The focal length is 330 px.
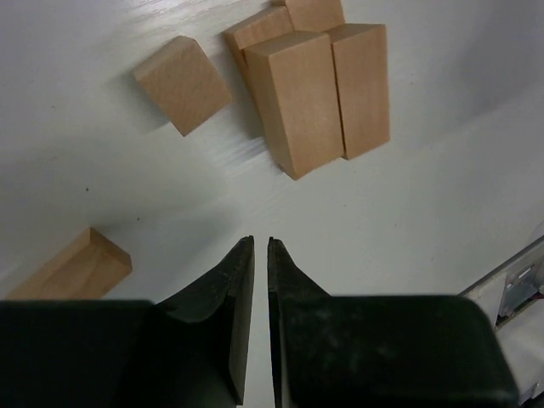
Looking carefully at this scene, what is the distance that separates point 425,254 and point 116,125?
25.5cm

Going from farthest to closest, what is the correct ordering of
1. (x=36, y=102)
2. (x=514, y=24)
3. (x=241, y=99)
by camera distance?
(x=514, y=24) → (x=241, y=99) → (x=36, y=102)

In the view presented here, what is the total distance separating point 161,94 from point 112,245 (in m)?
0.079

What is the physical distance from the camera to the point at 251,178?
17.4 centimetres

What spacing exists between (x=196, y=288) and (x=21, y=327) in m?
0.057

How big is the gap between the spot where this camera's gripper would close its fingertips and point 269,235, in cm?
4.7

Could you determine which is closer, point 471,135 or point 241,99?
point 241,99

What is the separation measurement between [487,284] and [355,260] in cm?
20.7

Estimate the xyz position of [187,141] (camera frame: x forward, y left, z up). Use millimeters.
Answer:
(150, 40, 28)

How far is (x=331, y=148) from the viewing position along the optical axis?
0.141 meters

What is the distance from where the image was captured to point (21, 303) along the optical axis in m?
0.034

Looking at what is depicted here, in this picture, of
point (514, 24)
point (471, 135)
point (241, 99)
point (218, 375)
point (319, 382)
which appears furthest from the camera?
point (471, 135)

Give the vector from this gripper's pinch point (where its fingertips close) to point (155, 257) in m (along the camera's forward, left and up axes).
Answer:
(0.021, 0.055, -0.008)

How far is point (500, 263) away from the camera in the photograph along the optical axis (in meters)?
0.361

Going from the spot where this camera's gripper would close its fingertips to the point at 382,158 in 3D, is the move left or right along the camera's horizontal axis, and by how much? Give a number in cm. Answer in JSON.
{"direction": "right", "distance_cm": 7.4}

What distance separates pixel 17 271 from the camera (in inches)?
5.65

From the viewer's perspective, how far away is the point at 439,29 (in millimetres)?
183

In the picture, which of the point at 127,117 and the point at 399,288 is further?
the point at 399,288

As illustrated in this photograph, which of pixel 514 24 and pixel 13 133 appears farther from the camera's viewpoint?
pixel 514 24

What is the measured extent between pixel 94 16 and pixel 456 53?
0.626 ft

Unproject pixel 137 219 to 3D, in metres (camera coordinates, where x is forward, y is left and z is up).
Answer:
(0.157, 0.065, -0.007)

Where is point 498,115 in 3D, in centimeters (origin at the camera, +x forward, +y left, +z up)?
(24.0, -16.3, 6.5)

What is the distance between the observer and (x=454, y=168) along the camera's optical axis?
246 millimetres

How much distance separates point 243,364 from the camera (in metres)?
0.103

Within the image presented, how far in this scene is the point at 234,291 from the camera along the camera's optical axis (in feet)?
0.283

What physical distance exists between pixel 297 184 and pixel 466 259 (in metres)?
0.229

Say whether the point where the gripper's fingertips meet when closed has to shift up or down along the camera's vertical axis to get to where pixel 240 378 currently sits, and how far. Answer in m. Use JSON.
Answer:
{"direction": "down", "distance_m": 0.032}
